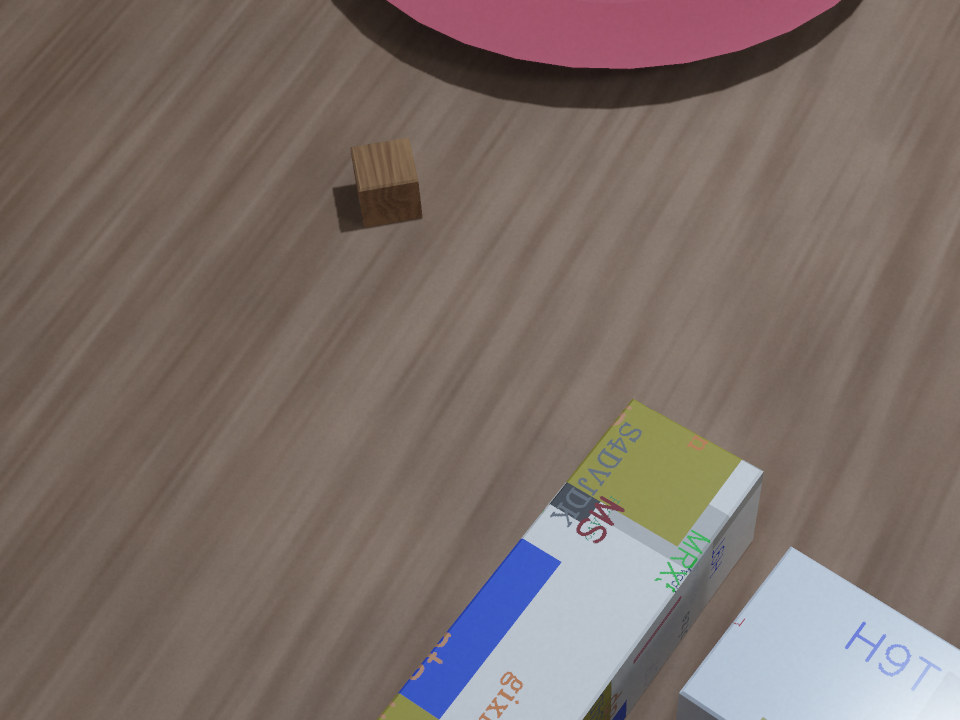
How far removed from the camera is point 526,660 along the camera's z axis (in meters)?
0.468

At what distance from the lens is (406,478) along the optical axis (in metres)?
0.549

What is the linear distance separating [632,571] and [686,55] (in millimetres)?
215

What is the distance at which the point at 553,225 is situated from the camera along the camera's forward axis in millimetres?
604

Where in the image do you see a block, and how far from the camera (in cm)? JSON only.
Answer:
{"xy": [386, 182], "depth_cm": 59.2}

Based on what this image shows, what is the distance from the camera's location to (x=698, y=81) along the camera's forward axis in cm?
63.8

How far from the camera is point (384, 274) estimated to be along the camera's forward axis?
595 millimetres

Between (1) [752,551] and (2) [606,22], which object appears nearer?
(1) [752,551]

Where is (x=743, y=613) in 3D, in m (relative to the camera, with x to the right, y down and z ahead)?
(0.068, 0.065, 0.458)

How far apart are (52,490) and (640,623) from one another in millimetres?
195

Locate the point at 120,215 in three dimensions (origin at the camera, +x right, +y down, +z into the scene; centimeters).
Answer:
(-12.4, -5.0, 61.5)

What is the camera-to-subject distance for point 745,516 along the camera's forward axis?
1.661 ft

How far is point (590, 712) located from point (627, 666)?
1.8 centimetres

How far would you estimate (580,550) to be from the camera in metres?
0.486

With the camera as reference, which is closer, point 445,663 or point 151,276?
point 445,663

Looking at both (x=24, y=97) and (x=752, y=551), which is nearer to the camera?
(x=752, y=551)

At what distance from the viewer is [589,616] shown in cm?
47.4

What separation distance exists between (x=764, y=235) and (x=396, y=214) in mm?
124
